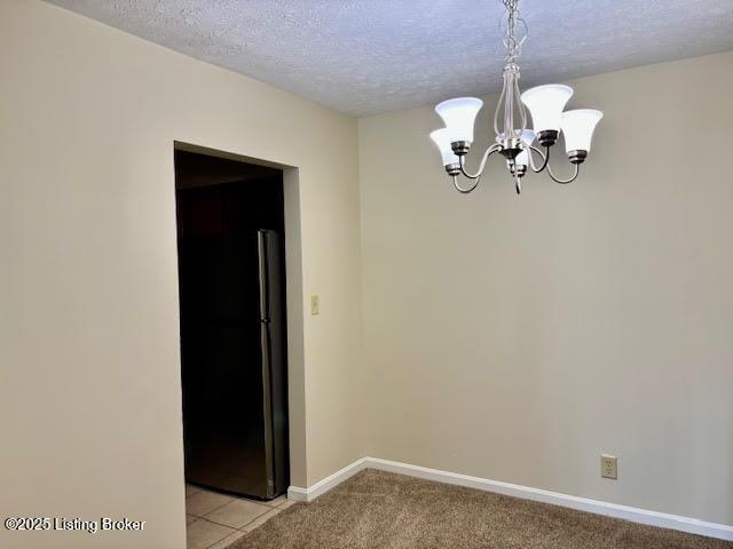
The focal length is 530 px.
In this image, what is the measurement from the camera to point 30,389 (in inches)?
72.9

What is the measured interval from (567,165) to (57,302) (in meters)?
2.47

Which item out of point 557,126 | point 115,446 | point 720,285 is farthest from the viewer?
point 720,285

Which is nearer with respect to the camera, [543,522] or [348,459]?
[543,522]

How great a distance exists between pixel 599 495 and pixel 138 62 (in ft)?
10.1

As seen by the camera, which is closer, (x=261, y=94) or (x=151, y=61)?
(x=151, y=61)

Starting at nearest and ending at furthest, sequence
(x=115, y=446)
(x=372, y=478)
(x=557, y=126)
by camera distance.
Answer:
1. (x=557, y=126)
2. (x=115, y=446)
3. (x=372, y=478)

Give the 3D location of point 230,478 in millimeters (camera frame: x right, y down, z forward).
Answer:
(-832, 1253, 3273)

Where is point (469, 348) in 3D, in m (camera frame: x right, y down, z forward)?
(0.61, 0.44, 3.19)

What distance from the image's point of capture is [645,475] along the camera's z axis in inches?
107

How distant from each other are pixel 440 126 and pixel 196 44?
151cm

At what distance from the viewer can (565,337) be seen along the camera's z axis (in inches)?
114

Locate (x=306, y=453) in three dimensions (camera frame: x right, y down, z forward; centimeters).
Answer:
(-35, 105, 312)

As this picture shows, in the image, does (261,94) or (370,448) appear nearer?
(261,94)

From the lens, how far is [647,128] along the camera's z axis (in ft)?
8.77

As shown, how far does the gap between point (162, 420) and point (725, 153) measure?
9.31 ft

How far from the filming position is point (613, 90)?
2734 millimetres

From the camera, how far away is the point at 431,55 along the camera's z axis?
245 centimetres

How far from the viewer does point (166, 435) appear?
7.61 ft

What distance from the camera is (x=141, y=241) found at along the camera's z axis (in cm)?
222

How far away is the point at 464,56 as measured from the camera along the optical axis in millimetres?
2479

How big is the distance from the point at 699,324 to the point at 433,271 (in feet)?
4.64

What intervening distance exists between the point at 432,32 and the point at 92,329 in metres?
1.80
